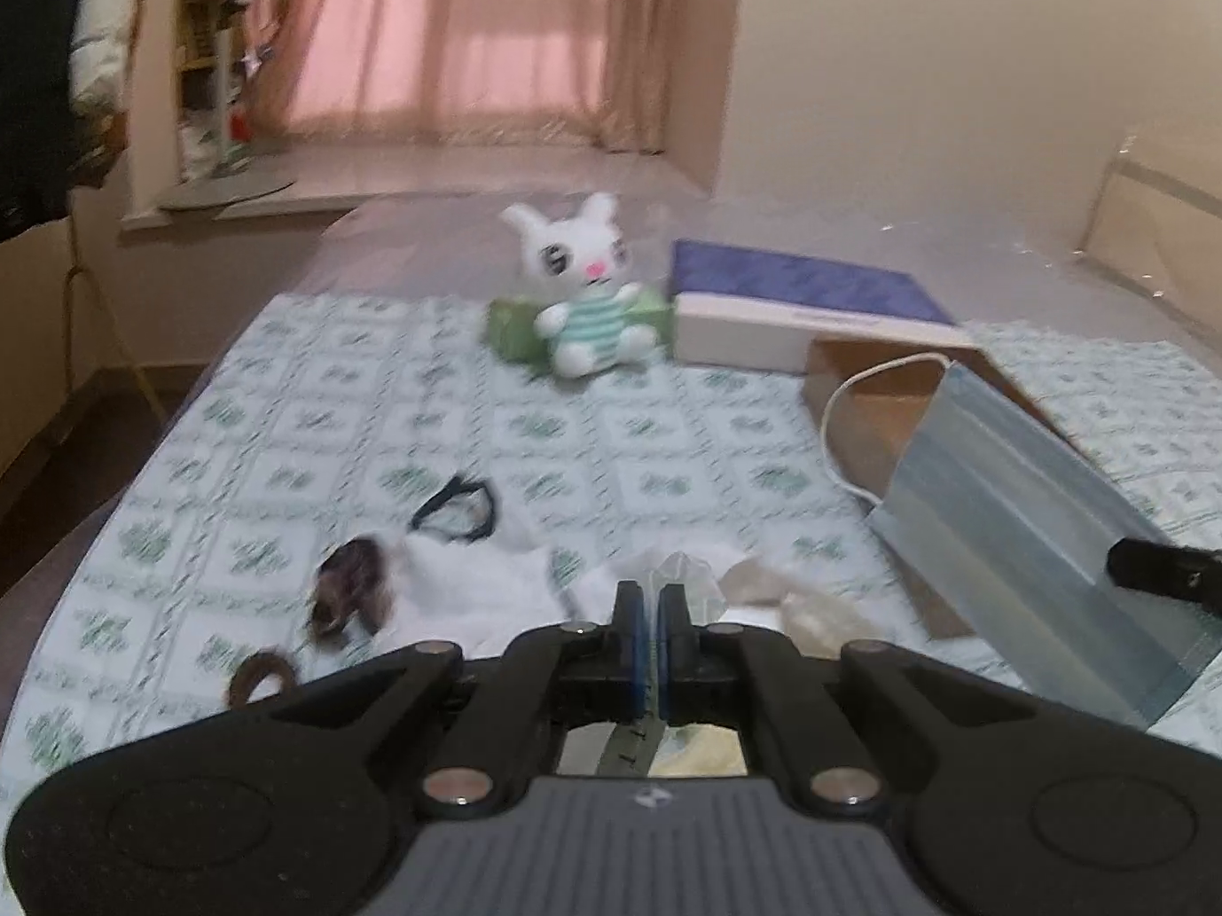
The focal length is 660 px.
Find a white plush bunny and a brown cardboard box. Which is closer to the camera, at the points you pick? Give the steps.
White plush bunny: pixel (574, 255), depth ≈ 61.4 cm
Brown cardboard box: pixel (909, 387), depth ≈ 69.2 cm
Comparison: 61.4 < 69.2
Closer to the camera: white plush bunny
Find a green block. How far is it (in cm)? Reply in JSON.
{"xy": [510, 335], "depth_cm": 66.2}
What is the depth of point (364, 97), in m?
1.813
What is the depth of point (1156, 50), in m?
1.341
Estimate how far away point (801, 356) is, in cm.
70.1
